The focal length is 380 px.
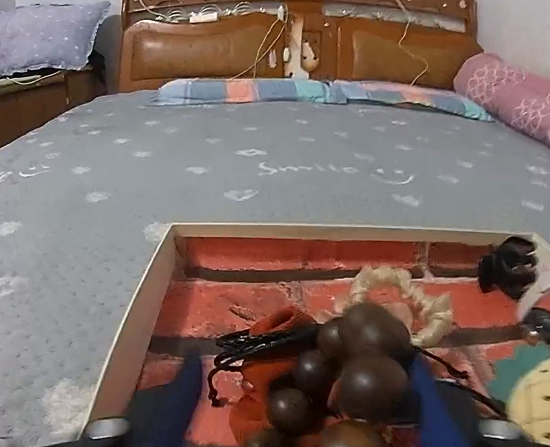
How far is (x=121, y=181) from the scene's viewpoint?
519 mm

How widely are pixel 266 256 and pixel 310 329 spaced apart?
0.152 m

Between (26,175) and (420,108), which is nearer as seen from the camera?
(26,175)

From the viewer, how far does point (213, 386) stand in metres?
0.186

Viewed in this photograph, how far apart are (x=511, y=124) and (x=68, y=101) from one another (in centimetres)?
179.6

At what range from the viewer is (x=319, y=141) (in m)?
0.758

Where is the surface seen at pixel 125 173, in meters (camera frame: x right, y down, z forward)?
(-0.227, -0.079, 0.552)

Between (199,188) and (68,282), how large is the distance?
23.5 centimetres

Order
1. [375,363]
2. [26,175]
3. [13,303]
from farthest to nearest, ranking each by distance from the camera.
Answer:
1. [26,175]
2. [13,303]
3. [375,363]

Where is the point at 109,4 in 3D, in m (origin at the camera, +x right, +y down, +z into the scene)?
(-0.843, -1.115, 1.580)

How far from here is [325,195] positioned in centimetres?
46.8

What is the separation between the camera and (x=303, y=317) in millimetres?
165

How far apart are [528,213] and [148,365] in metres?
0.496

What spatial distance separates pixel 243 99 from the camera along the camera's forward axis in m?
1.284

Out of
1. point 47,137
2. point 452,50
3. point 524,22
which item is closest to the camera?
point 47,137

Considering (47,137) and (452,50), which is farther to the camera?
(452,50)

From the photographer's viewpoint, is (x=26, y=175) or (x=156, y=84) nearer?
(x=26, y=175)

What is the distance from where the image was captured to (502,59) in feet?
4.820

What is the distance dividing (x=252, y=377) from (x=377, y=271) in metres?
0.116

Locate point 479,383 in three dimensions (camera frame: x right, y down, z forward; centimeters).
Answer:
(11.9, 9.2, 18.8)

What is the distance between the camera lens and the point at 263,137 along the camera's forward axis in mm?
779

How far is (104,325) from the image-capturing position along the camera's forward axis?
237mm

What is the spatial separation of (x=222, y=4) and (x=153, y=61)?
0.427 metres
